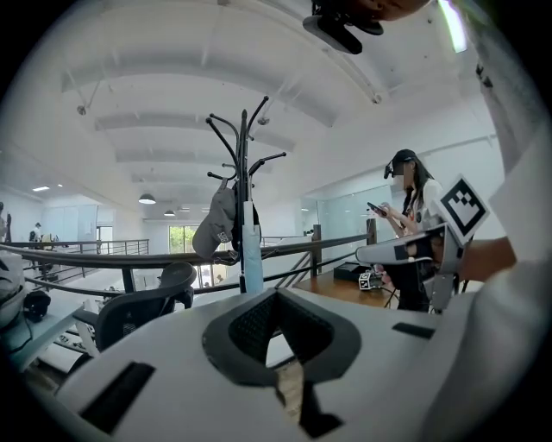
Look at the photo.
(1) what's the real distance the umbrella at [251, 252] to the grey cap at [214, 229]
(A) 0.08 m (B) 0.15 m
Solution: B
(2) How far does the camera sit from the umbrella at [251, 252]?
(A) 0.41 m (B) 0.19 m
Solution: A
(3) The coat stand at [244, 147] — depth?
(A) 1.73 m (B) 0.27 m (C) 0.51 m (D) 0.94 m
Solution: C
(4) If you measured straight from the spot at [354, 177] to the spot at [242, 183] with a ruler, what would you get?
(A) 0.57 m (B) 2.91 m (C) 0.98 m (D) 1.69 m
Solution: B
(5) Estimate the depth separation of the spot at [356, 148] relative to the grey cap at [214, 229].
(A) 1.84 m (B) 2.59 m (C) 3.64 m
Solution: A
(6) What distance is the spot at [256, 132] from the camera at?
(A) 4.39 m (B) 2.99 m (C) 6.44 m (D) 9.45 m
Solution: B
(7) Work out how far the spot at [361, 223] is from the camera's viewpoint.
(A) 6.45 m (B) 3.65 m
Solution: B
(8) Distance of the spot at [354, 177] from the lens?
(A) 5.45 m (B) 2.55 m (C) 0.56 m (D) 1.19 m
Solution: B
